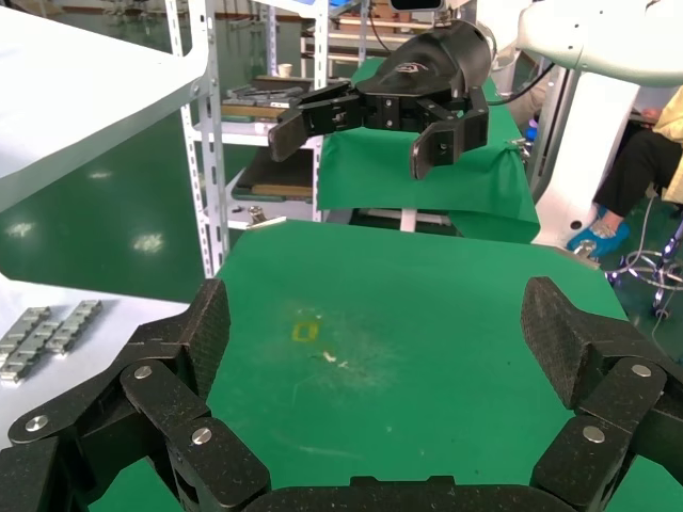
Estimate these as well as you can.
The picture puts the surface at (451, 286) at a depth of seven hundred eighty-five millimetres.
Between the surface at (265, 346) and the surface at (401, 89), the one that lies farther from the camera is the surface at (265, 346).
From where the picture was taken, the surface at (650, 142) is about two thousand two hundred sixteen millimetres away.
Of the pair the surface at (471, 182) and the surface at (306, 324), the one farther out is the surface at (471, 182).
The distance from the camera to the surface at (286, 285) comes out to seven hundred fifty-five millimetres.
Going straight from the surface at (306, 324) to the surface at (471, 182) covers one thousand two hundred fourteen millimetres.
